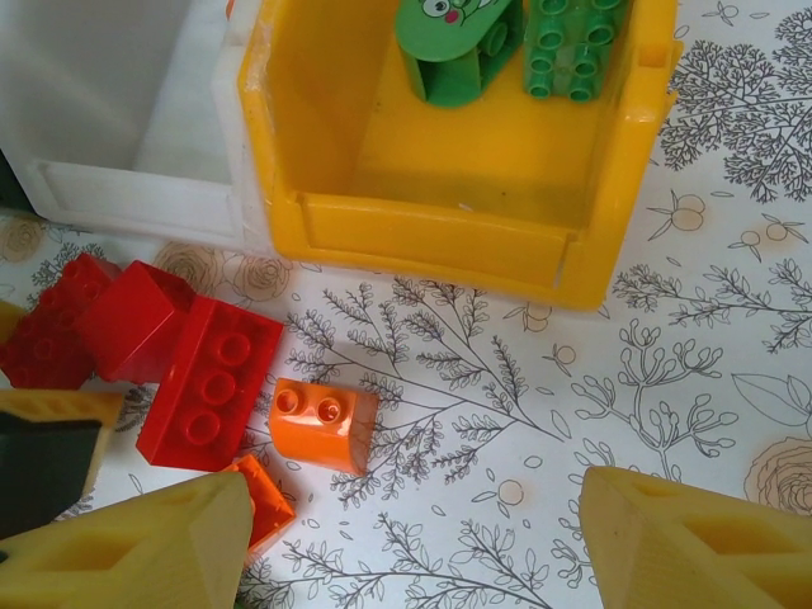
Prompt: Which image half, right or left, should the arm drop a lid in so it is on the other side from the part of the white bin at [113, 127]?
Response: right

Prompt: Dragging the white bin at [113, 127] to the right in the image: away from the centre or toward the centre?
Response: toward the centre

